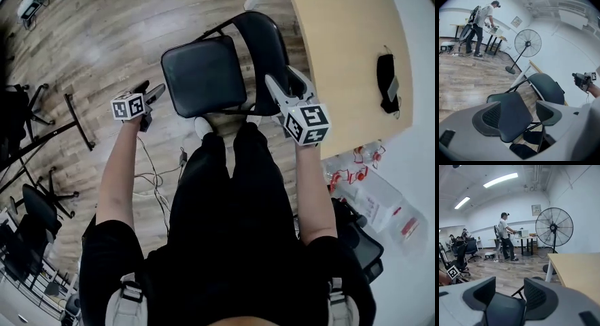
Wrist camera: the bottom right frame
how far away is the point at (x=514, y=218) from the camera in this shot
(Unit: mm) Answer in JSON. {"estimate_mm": 3025}
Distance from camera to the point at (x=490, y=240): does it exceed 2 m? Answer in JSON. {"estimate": true}
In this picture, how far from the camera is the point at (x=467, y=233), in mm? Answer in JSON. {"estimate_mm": 3570}
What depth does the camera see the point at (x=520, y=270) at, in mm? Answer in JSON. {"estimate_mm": 1460}
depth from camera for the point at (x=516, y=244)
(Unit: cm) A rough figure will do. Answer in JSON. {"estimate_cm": 347}
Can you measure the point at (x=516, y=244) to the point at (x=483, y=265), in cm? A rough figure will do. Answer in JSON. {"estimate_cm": 221}
